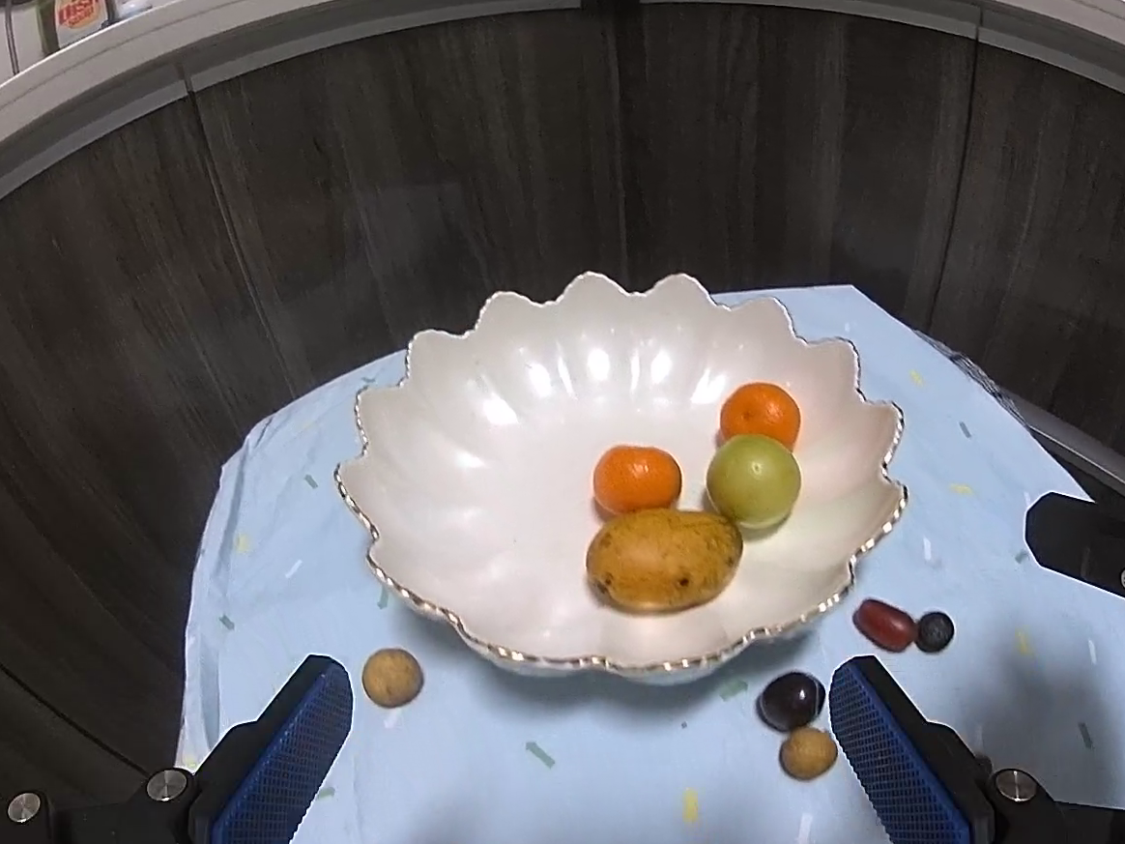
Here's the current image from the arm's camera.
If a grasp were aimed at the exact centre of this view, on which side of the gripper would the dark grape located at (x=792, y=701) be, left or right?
Right.
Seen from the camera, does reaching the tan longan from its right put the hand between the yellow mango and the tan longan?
Yes.
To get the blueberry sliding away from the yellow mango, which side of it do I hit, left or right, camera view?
Left.
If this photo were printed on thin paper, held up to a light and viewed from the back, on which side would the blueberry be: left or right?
Left.
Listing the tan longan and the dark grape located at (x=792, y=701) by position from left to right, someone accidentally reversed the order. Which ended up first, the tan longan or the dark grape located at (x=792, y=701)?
The dark grape.
